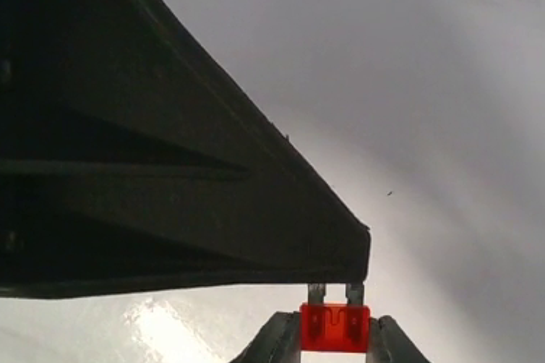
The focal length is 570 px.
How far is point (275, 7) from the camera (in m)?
0.21
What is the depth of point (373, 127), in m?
0.21
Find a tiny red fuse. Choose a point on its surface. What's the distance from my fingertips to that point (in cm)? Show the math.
Where the fingertips would meet: at (322, 327), depth ≈ 14.9 cm
Tiny red fuse: at (334, 327), depth ≈ 14.7 cm
Forward = object depth − fingertip depth = 14.7 − 14.9 = -0.2 cm
Right of the fingertips ≈ 0.3 cm
Down from the fingertips ≈ 0.0 cm
Distance = √(forward² + right² + down²) = √((-0.2)² + 0.3² + 0.0²) = 0.4 cm
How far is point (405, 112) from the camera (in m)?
0.20
